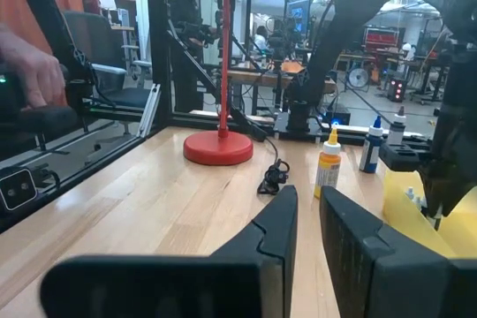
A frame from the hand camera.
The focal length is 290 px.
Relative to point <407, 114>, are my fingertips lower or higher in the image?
lower
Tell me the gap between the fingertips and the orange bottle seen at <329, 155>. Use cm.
35.0 centimeters
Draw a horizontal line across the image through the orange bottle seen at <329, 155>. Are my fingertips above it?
no
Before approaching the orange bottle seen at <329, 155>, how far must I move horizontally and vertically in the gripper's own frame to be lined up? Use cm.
6.4 centimeters right; 9.7 centimeters down
